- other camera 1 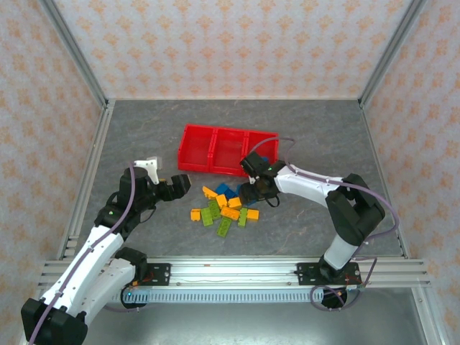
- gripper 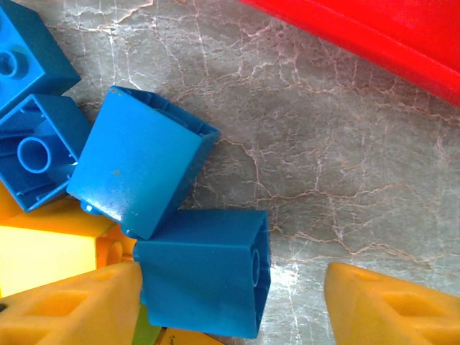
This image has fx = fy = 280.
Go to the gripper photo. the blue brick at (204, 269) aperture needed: 4.5 centimetres.
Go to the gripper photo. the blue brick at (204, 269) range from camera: 8.7 centimetres.
